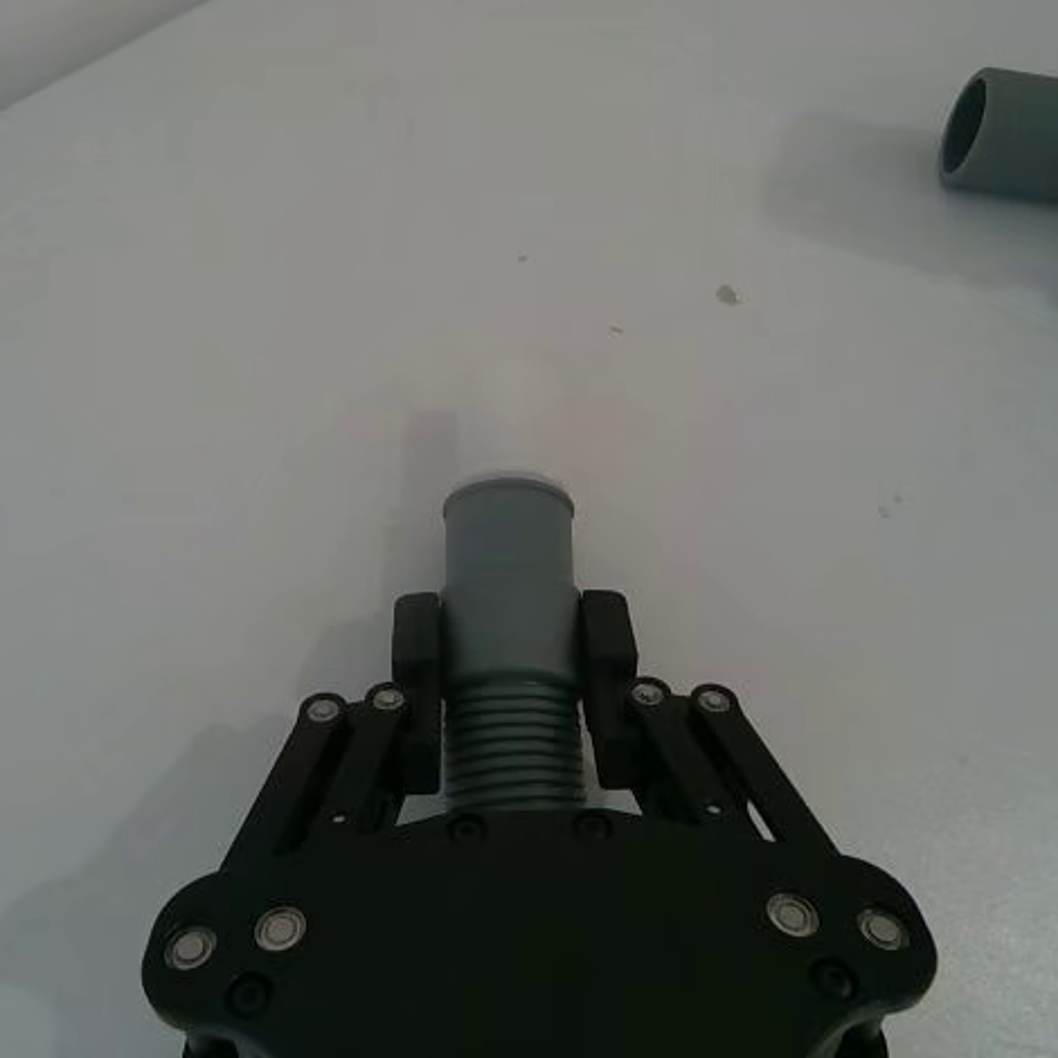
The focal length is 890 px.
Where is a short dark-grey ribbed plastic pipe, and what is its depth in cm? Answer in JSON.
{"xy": [514, 730], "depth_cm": 15.3}
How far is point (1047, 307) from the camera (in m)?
0.25
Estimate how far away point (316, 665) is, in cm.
19.3
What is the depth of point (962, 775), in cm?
17.9
